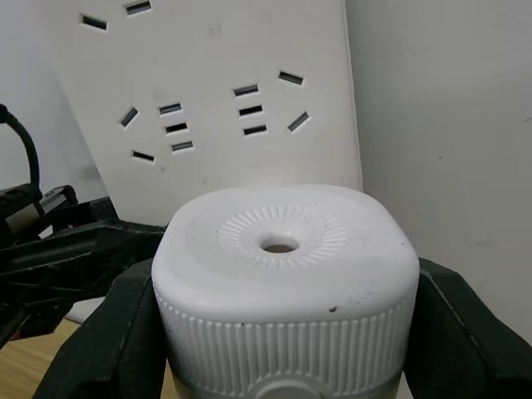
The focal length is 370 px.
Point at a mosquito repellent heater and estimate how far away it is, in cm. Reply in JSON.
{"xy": [285, 302], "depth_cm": 6.3}
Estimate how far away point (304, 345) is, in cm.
6.4
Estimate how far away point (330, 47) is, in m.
0.10
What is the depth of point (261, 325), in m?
0.06
